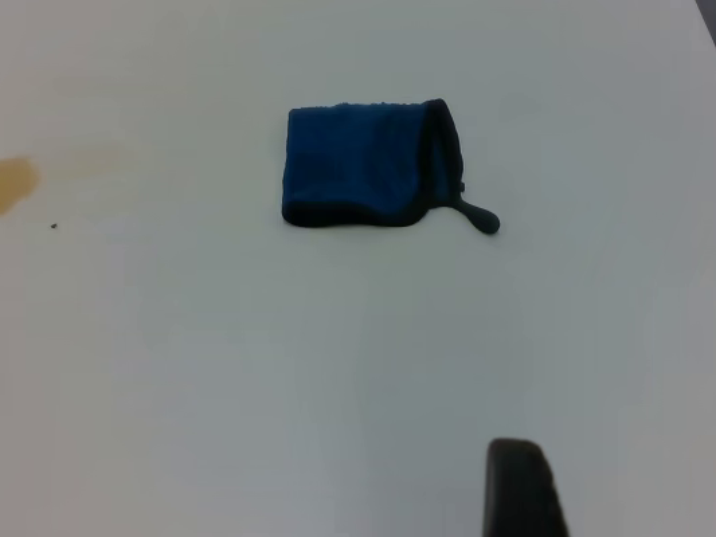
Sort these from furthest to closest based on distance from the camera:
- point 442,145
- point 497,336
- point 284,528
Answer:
point 442,145, point 497,336, point 284,528

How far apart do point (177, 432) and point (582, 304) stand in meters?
0.264

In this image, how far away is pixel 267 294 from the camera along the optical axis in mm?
535

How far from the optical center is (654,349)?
0.507 metres

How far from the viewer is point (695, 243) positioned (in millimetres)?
551

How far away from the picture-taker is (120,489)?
1.532 ft

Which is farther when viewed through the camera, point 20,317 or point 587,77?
point 587,77

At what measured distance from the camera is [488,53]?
0.659 meters

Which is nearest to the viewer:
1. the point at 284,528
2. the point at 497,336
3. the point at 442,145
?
the point at 284,528

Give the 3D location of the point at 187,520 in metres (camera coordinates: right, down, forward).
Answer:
(-0.095, 0.140, 0.456)

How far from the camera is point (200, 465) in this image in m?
0.473

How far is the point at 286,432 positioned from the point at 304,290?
0.099 m

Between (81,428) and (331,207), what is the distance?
0.212 metres

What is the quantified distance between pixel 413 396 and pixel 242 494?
11.5 centimetres

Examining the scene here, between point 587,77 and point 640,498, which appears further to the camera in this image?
point 587,77

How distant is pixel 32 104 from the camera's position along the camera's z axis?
637 mm

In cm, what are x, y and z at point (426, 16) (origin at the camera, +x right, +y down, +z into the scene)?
(5.7, -21.1, 68.6)

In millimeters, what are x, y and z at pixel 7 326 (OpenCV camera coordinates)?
(-223, 37, 526)

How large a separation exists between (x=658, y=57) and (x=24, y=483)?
54.9cm

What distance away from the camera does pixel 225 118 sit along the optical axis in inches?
24.58

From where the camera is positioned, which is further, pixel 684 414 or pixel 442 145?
pixel 442 145

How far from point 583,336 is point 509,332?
4.6 cm

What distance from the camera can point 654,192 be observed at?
575 mm
